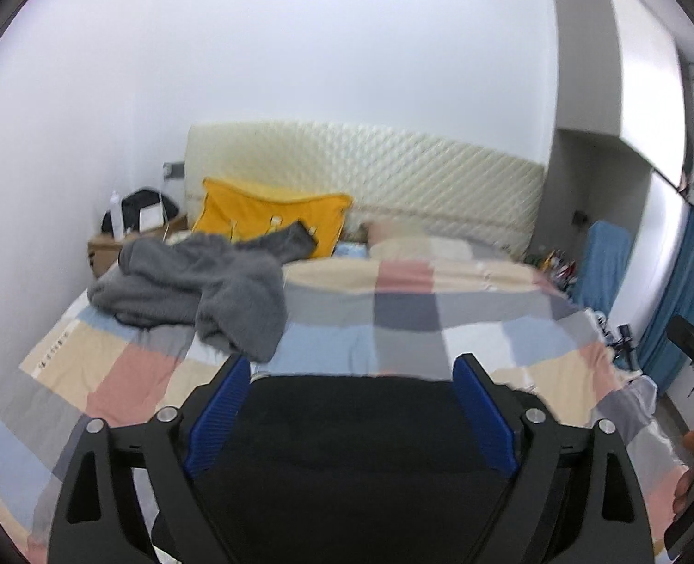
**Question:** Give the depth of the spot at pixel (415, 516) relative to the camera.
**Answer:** I'd estimate 0.186 m.

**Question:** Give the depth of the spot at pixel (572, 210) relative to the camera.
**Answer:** I'd estimate 1.153 m.

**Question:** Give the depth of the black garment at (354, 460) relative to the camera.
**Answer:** I'd estimate 0.239 m.

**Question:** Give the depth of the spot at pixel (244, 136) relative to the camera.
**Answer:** I'd estimate 1.048 m.

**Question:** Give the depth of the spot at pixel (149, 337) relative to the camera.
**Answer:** I'd estimate 0.538 m.

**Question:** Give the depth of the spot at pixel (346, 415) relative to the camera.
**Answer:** I'd estimate 0.296 m.

